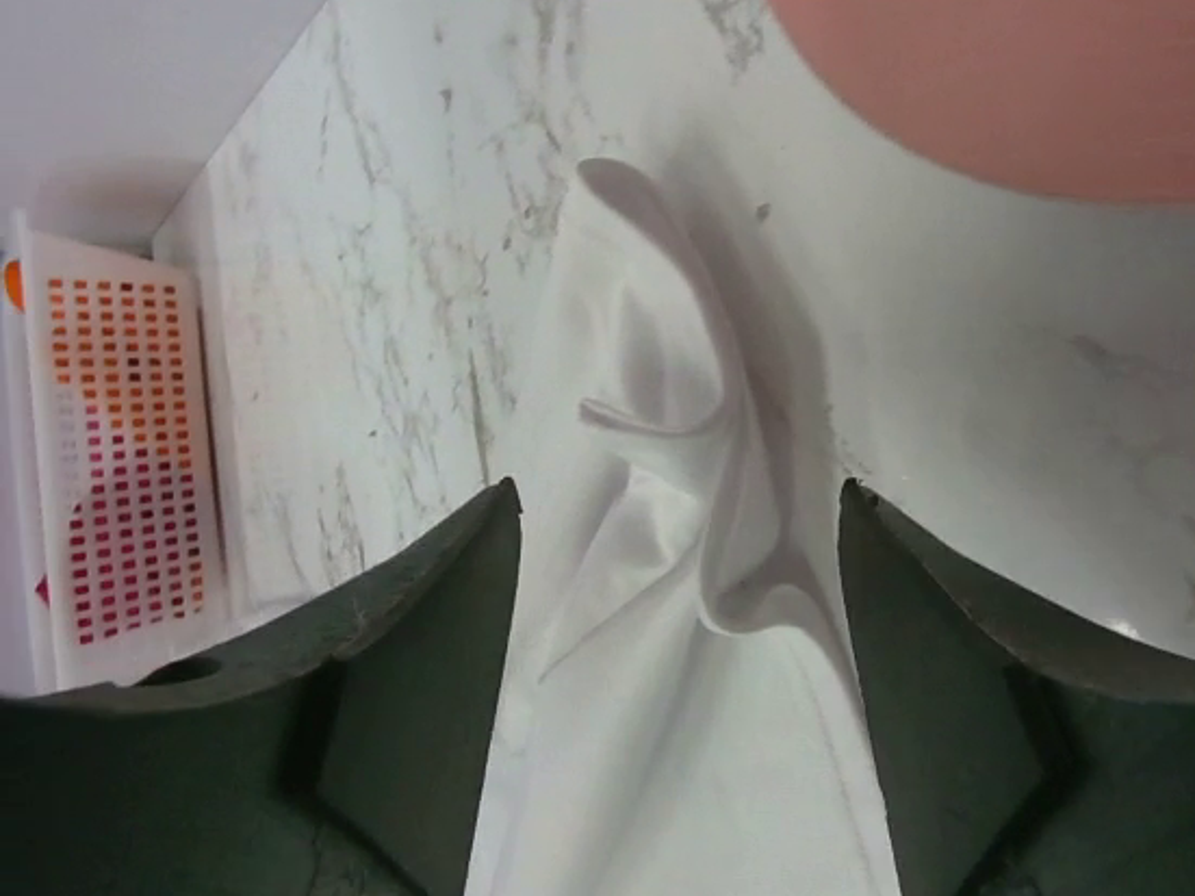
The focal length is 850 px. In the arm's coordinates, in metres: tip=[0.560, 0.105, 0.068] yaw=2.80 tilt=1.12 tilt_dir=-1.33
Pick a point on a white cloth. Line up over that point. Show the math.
White cloth: at (682, 753)
Spot straight below the gripper: (853, 479)
Offset right in the picture ≈ -0.062 m
Offset up in the picture ≈ -0.082 m
Picture right, in the arm's axes = (cos(yaw), sin(yaw)) = (cos(2.80), sin(2.80)) = (-0.942, 0.335)
Picture up, in the arm's axes = (-sin(yaw), cos(yaw)) = (-0.335, -0.942)
Move = offset right × picture right + offset up × picture up = -0.062 × (-0.942, 0.335) + (-0.082) × (-0.335, -0.942) = (0.086, 0.056) m
New position = tip + move = (0.560, 0.105) + (0.086, 0.056) = (0.646, 0.161) m
Length of the move = √(0.086² + 0.056²) = 0.103 m
Lined up already (within 0.02 m)? 0.103 ≥ 0.02, so no
